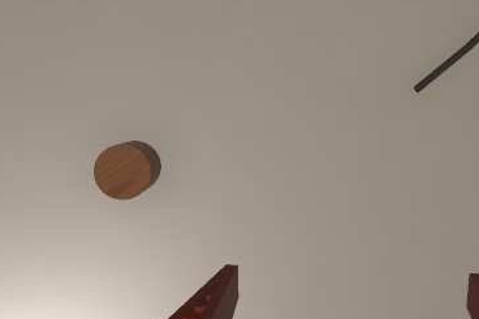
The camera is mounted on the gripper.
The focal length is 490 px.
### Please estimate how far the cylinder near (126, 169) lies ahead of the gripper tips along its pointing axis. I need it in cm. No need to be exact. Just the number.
23

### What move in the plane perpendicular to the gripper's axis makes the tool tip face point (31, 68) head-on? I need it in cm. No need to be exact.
left by 27 / up by 5

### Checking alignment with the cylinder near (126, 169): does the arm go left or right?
left

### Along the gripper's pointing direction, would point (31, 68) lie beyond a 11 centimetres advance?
Yes

